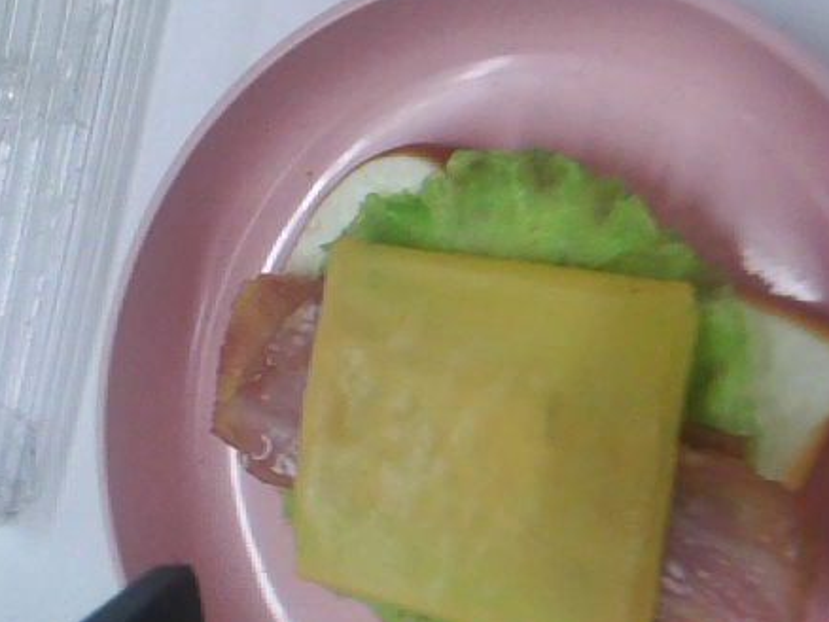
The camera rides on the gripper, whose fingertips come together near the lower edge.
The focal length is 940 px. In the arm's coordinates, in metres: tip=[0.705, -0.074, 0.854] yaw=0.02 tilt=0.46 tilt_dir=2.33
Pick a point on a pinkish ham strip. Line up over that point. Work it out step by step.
Pinkish ham strip: at (737, 568)
Going straight down, the gripper lands at: (612, 518)
Offset right in the image ≈ 0.025 m
Offset up in the image ≈ -0.007 m
Image right, in the arm's axes = (cos(yaw), sin(yaw)) = (cos(0.02), sin(0.02)) = (1.000, 0.020)
Image up, in the arm's axes = (-sin(yaw), cos(yaw)) = (-0.020, 1.000)
Move = offset right × image right + offset up × image up = 0.025 × (1.000, 0.020) + (-0.007) × (-0.020, 1.000) = (0.025, -0.007) m
New position = tip + move = (0.705, -0.074) + (0.025, -0.007) = (0.730, -0.081) m
Length of the move = √(0.025² + (-0.007)²) = 0.026 m
Lined up before moving (within 0.02 m)? 0.026 ≥ 0.02, so no
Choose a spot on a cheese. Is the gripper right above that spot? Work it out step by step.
Cheese: at (493, 411)
Going straight down, the gripper lands at: (612, 518)
Offset right in the image ≈ -0.027 m
Offset up in the image ≈ 0.021 m
Image right, in the arm's axes = (cos(yaw), sin(yaw)) = (cos(0.02), sin(0.02)) = (1.000, 0.020)
Image up, in the arm's axes = (-sin(yaw), cos(yaw)) = (-0.020, 1.000)
Move = offset right × image right + offset up × image up = -0.027 × (1.000, 0.020) + 0.021 × (-0.020, 1.000) = (-0.027, 0.020) m
New position = tip + move = (0.705, -0.074) + (-0.027, 0.020) = (0.678, -0.054) m
Length of the move = √((-0.027)² + 0.020²) = 0.034 m
Lined up (within 0.02 m)? 0.034 ≥ 0.02, so no
